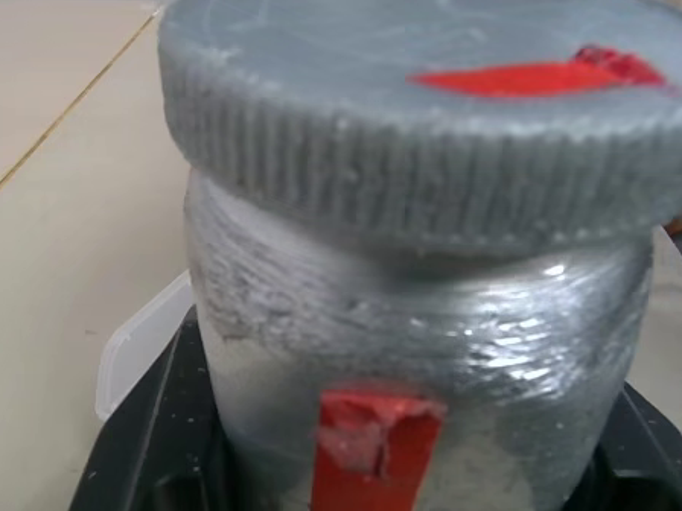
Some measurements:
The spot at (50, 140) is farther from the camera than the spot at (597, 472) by 291mm.
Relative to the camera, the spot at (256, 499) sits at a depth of 63mm.
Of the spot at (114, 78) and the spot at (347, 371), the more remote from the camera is the spot at (114, 78).
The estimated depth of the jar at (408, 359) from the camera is 52mm.
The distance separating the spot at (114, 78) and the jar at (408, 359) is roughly 438mm.
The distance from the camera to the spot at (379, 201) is 49mm.
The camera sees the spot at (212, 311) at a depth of 57mm.
